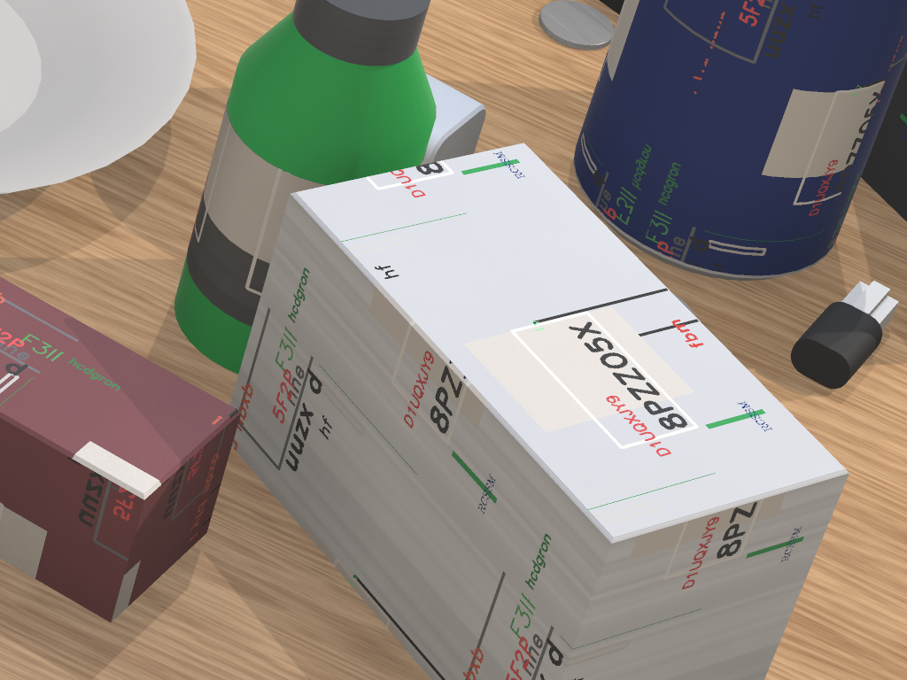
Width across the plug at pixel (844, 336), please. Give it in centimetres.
1.6 cm

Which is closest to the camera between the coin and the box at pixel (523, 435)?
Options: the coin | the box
the box

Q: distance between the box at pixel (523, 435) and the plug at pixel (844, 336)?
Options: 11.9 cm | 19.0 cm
19.0 cm

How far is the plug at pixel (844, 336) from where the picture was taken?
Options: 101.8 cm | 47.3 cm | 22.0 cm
101.8 cm

